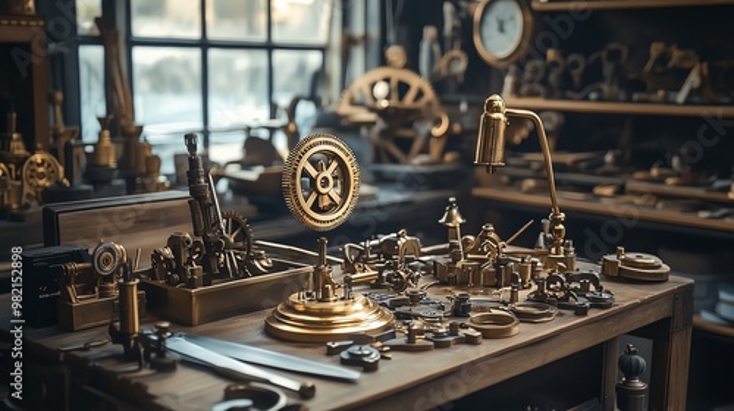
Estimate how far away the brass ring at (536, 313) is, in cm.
263.9
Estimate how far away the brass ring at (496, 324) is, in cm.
253.1
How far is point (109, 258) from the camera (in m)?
2.463
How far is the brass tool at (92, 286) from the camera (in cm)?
246.3
